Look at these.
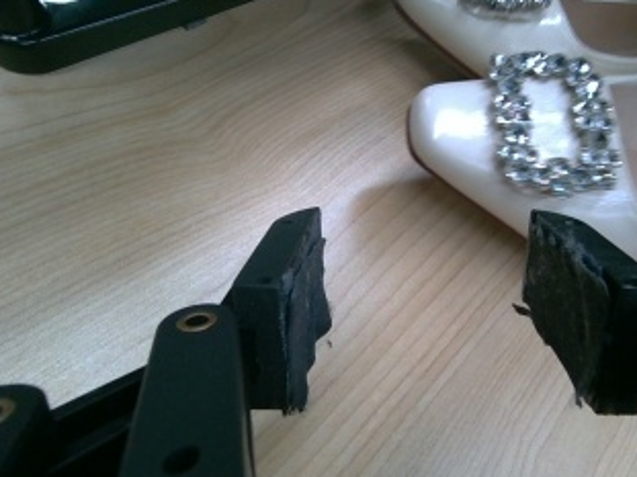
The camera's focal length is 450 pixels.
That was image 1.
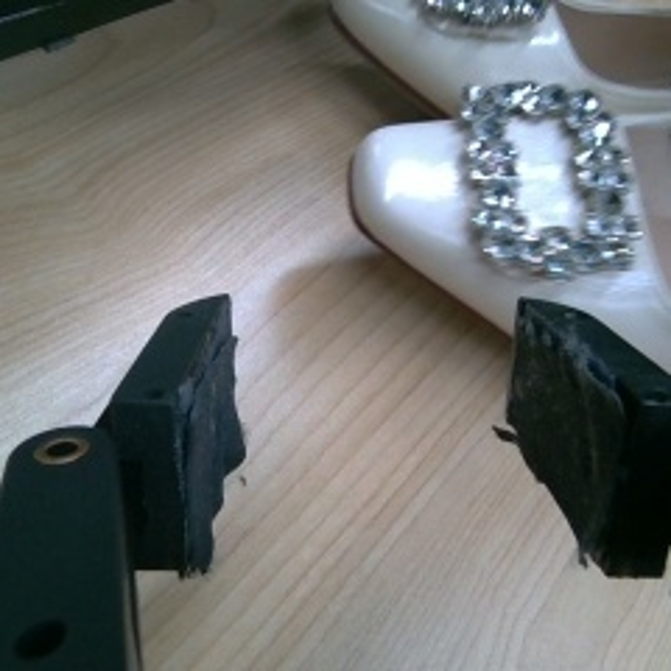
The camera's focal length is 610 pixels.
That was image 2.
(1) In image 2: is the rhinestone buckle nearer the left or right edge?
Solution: Right
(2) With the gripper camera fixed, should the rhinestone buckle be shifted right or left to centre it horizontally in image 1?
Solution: Left
